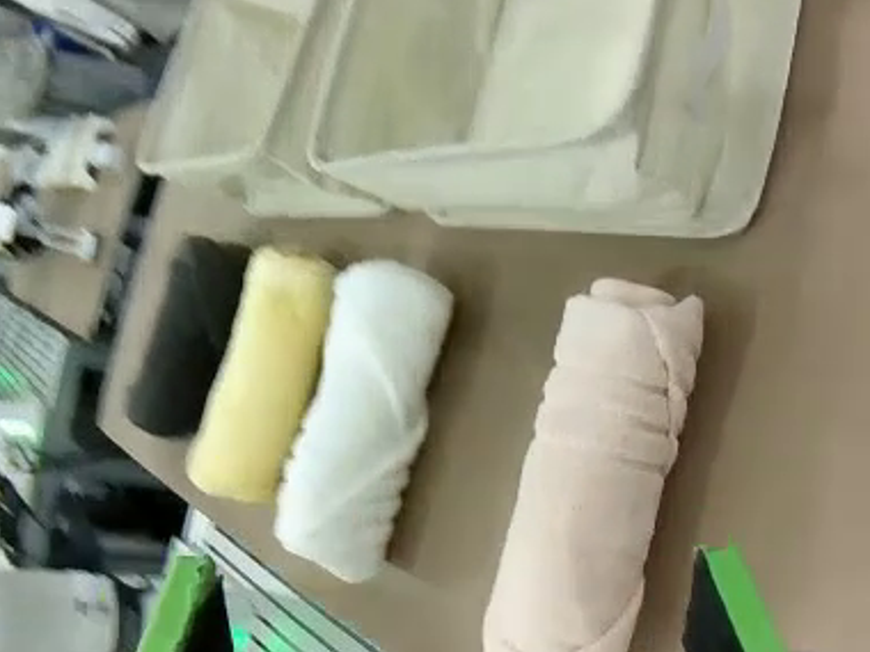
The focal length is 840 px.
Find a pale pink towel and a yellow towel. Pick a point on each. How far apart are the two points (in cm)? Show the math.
Pale pink towel: pixel (612, 415), depth ≈ 39.9 cm
Yellow towel: pixel (259, 396), depth ≈ 65.8 cm
Offset across the image ≈ 23.8 cm
Depth offset = 65.8 − 39.9 = 25.9 cm
Distance = √(offset across the image² + depth offset²) = √(23.8² + 25.9²) = 35.2 cm
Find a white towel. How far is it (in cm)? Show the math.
Pixel: (362, 435)
Edges: (324, 565), (405, 266)
Size in pixels = √((405 − 324)² + (565 − 266)²) = 310 px
Actual size ≈ 20.4 cm
Depth = focal length × actual size ÷ size in pixels = 840 × 20.4 ÷ 310 = 55.3 cm
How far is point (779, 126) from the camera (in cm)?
42.9
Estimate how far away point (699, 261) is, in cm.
45.2
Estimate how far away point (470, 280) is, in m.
0.584
